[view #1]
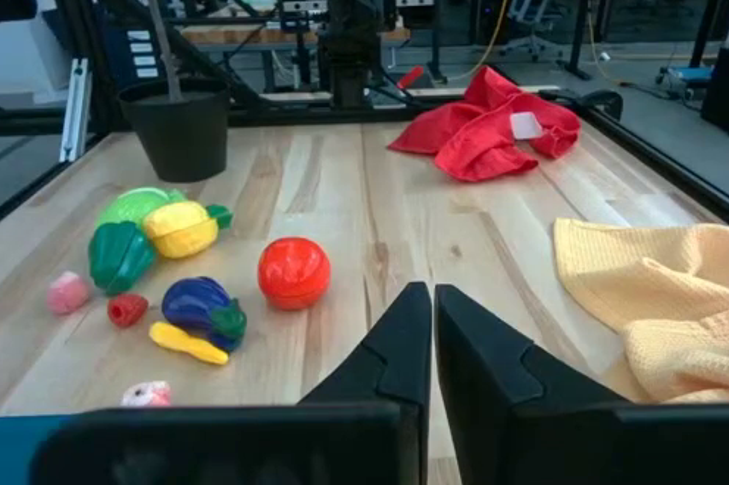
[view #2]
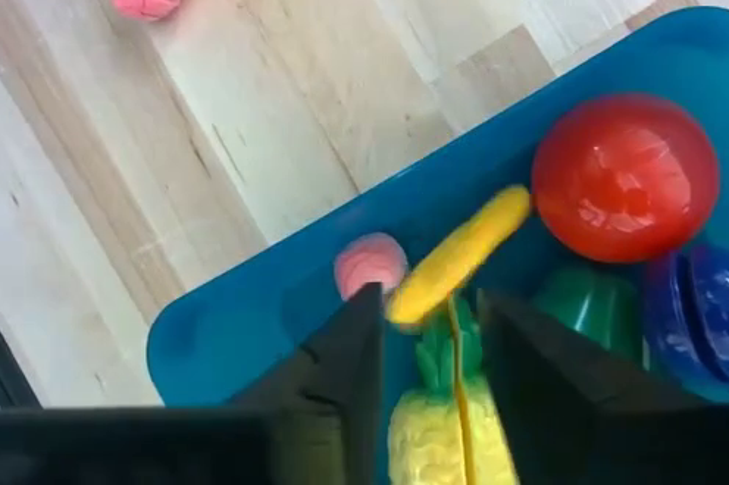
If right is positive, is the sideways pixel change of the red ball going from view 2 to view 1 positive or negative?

Negative.

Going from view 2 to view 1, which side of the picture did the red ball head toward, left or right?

Left.

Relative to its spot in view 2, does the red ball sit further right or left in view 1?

Left.

